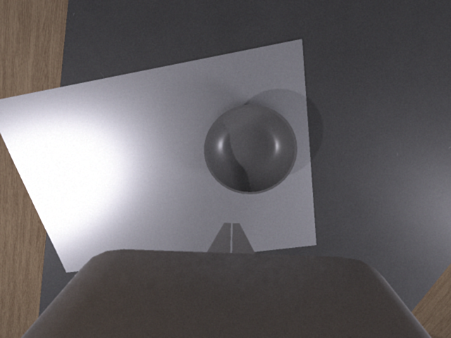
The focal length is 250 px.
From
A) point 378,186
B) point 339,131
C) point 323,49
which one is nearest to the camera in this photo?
point 323,49

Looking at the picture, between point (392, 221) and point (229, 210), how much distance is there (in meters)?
0.23

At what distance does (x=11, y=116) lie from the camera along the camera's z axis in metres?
0.32

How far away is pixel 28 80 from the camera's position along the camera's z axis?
3.245ft

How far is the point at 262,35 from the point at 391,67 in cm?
15.1

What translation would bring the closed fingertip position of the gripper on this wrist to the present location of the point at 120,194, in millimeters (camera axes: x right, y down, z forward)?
(-151, 2, 207)

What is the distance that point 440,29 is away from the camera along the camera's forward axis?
0.27 metres

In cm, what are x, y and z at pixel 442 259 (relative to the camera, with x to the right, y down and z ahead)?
(31.3, 13.1, 35.9)

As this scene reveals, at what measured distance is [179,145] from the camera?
323mm

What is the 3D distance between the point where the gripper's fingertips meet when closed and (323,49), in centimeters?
23.8

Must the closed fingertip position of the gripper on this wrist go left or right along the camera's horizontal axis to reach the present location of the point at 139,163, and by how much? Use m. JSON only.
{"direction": "left", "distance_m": 0.119}

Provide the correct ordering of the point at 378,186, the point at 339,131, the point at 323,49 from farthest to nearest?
the point at 378,186 > the point at 339,131 > the point at 323,49

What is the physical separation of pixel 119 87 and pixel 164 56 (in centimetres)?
6.8

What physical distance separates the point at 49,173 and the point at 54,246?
0.408 feet

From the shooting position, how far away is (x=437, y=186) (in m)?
0.32

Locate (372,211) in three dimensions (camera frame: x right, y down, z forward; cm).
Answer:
(20.0, 5.7, 34.0)

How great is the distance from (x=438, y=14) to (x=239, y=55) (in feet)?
0.69

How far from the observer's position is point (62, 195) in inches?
14.08

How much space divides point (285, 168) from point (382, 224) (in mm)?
169

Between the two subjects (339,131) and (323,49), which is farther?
(339,131)

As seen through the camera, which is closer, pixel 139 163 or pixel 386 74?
pixel 386 74

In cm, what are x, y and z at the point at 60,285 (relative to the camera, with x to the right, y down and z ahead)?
(-27.6, 19.5, 41.7)

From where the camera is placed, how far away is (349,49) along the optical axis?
27.7 centimetres

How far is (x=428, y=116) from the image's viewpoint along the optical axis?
29.5 centimetres

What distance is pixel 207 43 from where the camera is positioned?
0.927ft

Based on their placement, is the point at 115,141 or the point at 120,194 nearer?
the point at 115,141
